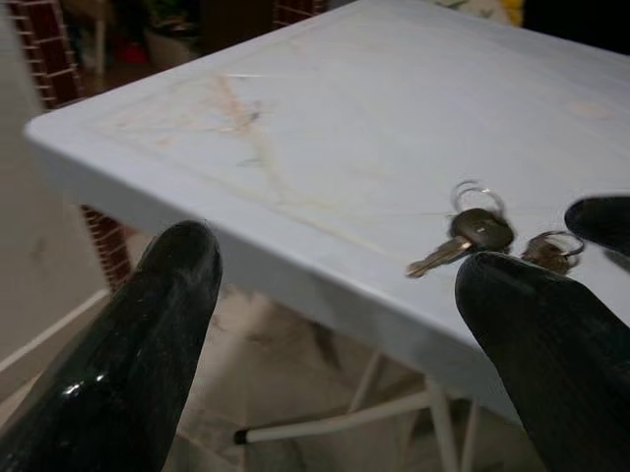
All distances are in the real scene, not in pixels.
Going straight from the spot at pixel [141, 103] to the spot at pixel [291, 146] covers 136 mm.
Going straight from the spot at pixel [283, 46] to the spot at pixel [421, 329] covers 410 mm.
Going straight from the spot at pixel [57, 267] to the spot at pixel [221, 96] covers 685 mm.
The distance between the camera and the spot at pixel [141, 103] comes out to 335 mm.
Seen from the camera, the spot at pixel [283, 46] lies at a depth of 488 mm.
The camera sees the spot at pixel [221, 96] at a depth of 363 mm.
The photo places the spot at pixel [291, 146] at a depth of 311 mm.
